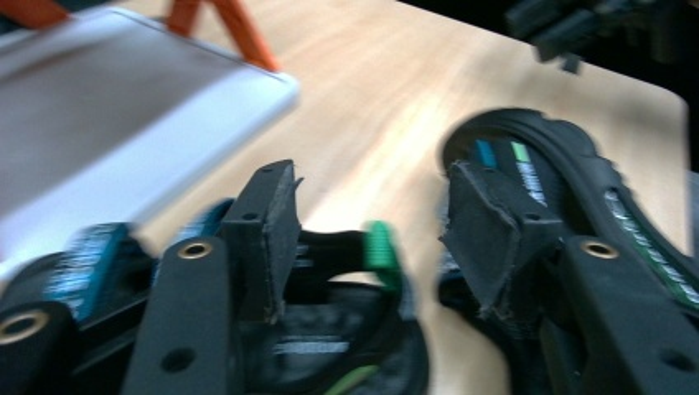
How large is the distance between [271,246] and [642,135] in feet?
1.290

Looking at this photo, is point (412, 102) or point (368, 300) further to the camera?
point (412, 102)

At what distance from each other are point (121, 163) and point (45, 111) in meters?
0.092

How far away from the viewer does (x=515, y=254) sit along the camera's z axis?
7.9 cm

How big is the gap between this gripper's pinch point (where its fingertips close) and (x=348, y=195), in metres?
0.146

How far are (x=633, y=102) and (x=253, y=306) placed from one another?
44.7 cm

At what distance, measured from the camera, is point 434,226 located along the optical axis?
0.242m

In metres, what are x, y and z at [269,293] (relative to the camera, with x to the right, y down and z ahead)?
(-0.019, 0.022, 0.083)

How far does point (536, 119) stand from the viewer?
0.186 metres

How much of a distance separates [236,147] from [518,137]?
0.631ft

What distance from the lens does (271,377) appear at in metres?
0.119

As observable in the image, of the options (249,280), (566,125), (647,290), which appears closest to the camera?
(647,290)

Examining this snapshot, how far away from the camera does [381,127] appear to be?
30.7 cm

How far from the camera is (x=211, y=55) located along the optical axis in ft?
1.112

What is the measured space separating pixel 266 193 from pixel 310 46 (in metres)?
0.340

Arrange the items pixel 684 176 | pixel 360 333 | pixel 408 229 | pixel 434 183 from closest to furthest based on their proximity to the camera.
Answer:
pixel 360 333 < pixel 408 229 < pixel 434 183 < pixel 684 176

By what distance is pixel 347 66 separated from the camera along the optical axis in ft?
1.203

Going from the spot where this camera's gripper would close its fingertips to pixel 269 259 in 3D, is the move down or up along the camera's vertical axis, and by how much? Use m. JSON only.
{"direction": "down", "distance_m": 0.018}

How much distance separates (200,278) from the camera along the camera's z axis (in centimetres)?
6.5

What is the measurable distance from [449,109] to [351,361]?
26.7cm

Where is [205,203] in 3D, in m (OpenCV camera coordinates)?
(-0.096, 0.004, 0.238)

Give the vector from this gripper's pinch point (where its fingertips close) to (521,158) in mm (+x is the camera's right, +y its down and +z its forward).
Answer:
(79, -14, 67)

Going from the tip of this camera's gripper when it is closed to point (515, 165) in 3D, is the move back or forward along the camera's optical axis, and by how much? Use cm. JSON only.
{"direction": "forward", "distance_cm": 6.5}

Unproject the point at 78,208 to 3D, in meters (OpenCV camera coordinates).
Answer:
(-0.166, 0.006, 0.216)

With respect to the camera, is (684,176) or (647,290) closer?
(647,290)

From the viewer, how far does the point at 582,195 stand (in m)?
0.159

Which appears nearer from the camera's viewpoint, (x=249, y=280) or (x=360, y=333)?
(x=249, y=280)
